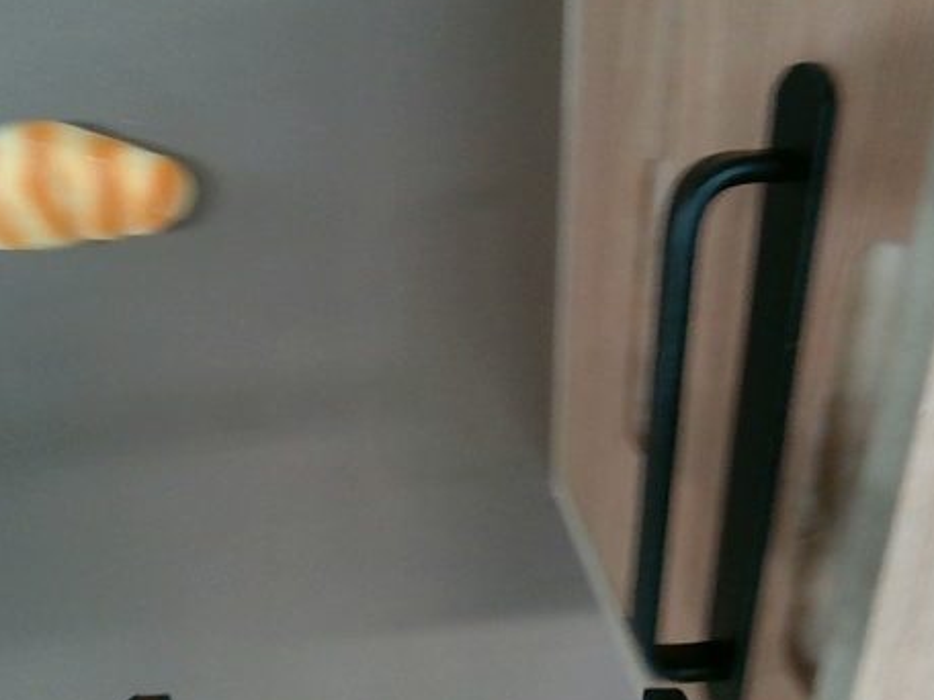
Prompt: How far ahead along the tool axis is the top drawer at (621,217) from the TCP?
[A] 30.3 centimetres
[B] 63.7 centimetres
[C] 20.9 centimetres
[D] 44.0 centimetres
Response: C

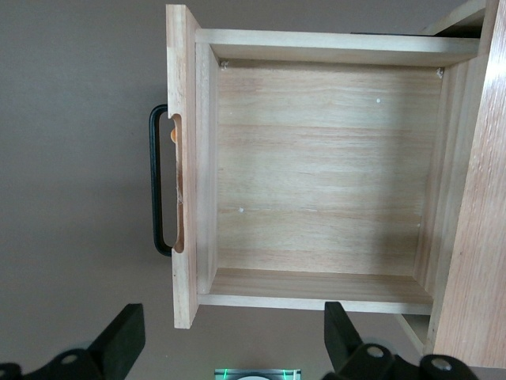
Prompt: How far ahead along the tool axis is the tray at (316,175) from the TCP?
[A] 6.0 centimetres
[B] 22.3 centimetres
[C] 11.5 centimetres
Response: B

